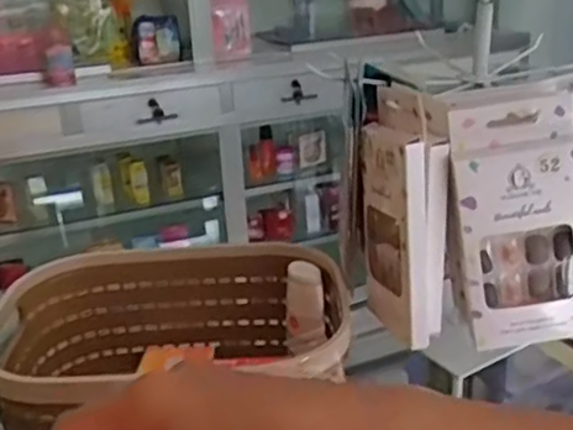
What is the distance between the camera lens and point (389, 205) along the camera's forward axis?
1.375 ft

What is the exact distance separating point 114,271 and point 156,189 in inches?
54.93

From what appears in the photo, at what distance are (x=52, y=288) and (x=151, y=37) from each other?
1.481 meters

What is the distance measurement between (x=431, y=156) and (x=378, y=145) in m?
0.039

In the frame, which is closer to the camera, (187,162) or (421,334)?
(421,334)

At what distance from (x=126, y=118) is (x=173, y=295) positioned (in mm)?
1278

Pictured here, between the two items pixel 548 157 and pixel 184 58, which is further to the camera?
pixel 184 58

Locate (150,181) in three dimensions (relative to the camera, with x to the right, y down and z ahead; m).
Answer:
(-0.342, -0.085, 1.897)

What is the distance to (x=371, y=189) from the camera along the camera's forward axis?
0.451m

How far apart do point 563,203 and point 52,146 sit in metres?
1.534

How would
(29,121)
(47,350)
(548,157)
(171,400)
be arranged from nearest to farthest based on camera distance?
(171,400) < (548,157) < (47,350) < (29,121)

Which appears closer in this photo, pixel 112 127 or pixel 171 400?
pixel 171 400

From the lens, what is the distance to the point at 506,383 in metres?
0.758

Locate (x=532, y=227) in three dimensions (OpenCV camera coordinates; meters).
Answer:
(0.135, 0.007, 0.405)

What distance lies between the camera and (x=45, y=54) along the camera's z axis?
1.693 m

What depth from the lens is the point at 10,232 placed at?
180.5cm

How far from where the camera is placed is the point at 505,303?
426mm

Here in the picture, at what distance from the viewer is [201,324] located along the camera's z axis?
562mm

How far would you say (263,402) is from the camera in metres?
0.244

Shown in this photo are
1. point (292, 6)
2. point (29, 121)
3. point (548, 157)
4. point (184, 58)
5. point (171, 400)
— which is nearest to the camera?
point (171, 400)

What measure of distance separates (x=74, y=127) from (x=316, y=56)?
60.8 centimetres

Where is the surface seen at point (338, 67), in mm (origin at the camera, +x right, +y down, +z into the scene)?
(126, -355, 1798)

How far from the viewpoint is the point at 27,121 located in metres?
1.748
